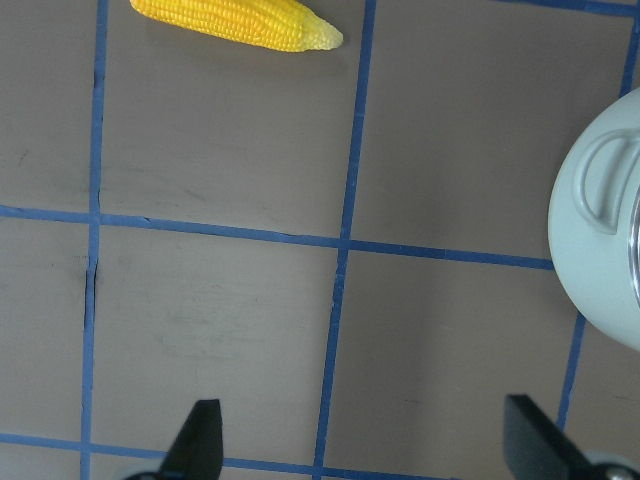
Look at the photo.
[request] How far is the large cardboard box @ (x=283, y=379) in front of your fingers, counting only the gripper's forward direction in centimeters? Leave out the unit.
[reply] No large cardboard box in this image.
[request] which direction should the robot hand go, and how much, to face the corn @ (x=235, y=22) straight on
(in centimeters) Leave out the unit. Count right and down as positive.
[reply] [-8.4, -21.3]
